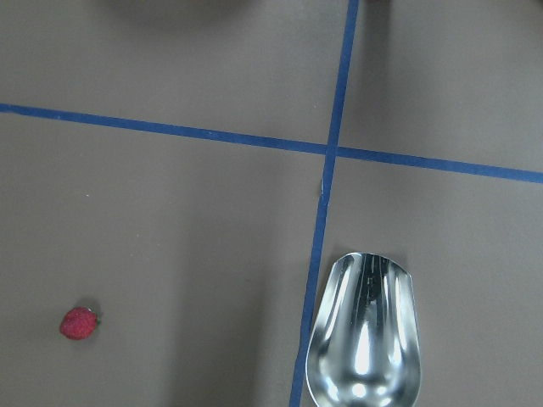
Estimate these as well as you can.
how far away is the spot at pixel (368, 127) from the camera in this shot
Measure in inches. Tell me briefly.
The spot at pixel (368, 127) sits about 15.1 inches away.
How far are the spot at pixel (209, 337) and the spot at pixel (265, 103) from each other (inches)? Tell me briefly.
Just about 9.3 inches.
I want to know how far the spot at pixel (209, 337) is from the camera. Measure in inches. Tell me briefly.
The spot at pixel (209, 337) sits about 15.1 inches away.
What's the depth to the spot at pixel (265, 103) (inches)? Tell me briefly.
It's 15.5 inches away.
The spot at pixel (394, 114) is how far from the camera (inches)? Tell me briefly.
It's roughly 15.0 inches from the lens.
Estimate depth: the spot at pixel (437, 29). Measure in inches. Tell me briefly.
15.0 inches, roughly.
Now find how far the spot at pixel (437, 29) is from the spot at pixel (404, 109). Measure in inches. Tell me briefly.
Looks like 3.4 inches.
